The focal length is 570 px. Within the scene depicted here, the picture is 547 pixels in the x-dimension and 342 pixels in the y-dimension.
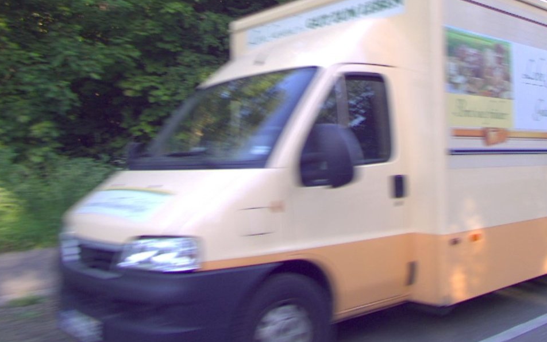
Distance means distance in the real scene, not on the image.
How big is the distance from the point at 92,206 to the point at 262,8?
263 centimetres

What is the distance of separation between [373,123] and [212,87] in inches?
53.5

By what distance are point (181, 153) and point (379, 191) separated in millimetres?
1435

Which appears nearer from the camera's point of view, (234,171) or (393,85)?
(234,171)

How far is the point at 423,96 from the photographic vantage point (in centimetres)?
409

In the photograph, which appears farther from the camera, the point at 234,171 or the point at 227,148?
the point at 227,148

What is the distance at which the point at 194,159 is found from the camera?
3804mm

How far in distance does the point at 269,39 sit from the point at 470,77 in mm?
1806

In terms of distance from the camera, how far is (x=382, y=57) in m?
4.14

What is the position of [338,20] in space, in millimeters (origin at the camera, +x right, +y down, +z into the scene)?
(516, -1142, 4442)

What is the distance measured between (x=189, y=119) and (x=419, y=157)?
1.93 metres

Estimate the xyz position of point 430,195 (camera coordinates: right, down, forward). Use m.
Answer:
(1.13, 0.17, 4.07)

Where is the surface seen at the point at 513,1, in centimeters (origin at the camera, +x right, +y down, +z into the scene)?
(202, -136, 464)

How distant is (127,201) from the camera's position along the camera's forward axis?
358 cm

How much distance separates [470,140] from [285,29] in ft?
6.55

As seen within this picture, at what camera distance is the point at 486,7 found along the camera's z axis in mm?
4352

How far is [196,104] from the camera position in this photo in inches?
193

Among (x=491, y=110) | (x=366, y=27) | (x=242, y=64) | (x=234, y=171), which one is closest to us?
(x=234, y=171)

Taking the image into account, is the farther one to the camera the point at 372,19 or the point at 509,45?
the point at 509,45

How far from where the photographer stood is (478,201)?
4209 millimetres

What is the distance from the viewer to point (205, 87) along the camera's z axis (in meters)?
4.83

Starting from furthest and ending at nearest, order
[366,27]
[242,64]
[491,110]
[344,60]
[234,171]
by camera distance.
1. [242,64]
2. [491,110]
3. [366,27]
4. [344,60]
5. [234,171]

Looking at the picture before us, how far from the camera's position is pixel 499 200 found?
4.42 m
